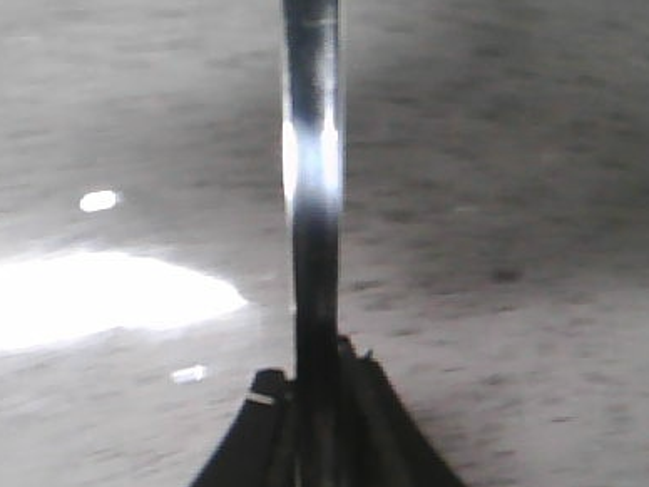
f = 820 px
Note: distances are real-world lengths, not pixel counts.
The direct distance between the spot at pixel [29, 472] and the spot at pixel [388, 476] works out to 132 mm.
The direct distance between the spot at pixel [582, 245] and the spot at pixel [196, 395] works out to 92 mm.
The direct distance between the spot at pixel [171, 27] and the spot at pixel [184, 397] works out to 81 mm.
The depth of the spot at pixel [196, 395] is 187 mm.
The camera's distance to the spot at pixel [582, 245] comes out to 182 mm.
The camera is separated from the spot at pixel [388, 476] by 84 mm.
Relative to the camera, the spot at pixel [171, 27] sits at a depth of 168 mm.
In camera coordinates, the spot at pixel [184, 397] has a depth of 187 mm.
